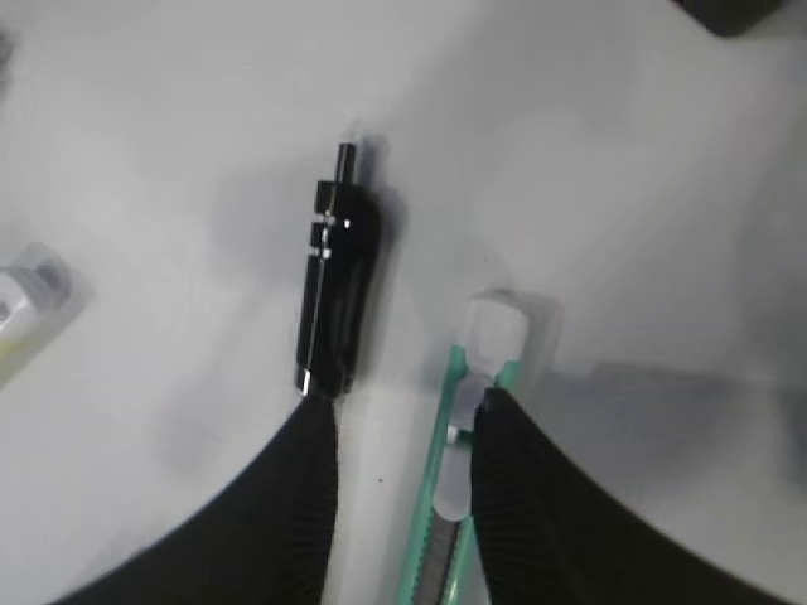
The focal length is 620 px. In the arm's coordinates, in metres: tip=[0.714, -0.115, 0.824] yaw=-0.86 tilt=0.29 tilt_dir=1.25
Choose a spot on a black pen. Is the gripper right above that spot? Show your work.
Black pen: pixel (334, 304)
Where the gripper would land: (414, 367)
Gap right in the image: about -0.017 m
Gap up in the image: about 0.016 m
Image right, in the arm's axes = (cos(yaw), sin(yaw)) = (cos(-0.86), sin(-0.86)) = (0.652, -0.758)
Image up, in the arm's axes = (-sin(yaw), cos(yaw)) = (0.758, 0.652)
Move = gap right * image right + gap up * image up = -0.017 * (0.652, -0.758) + 0.016 * (0.758, 0.652) = (0.001, 0.023) m
Target = tip + move = (0.714, -0.115) + (0.001, 0.023) = (0.715, -0.092) m
Length of the move = sqrt(0.001^2 + 0.023^2) = 0.023 m
Lined up (within 0.02 m)? 0.023 >= 0.02, so no
